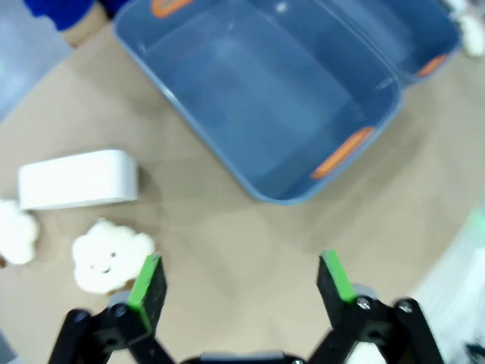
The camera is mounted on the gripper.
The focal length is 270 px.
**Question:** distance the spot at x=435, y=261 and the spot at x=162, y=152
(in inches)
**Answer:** 16.3 inches.

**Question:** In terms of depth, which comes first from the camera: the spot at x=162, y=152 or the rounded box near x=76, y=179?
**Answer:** The rounded box near x=76, y=179.

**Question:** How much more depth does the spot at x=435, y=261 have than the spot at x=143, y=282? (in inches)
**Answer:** 8.6 inches.

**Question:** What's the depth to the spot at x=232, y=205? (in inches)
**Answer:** 12.5 inches.

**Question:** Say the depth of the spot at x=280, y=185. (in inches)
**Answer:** 12.6 inches.

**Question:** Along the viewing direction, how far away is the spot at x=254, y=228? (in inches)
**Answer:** 12.5 inches.

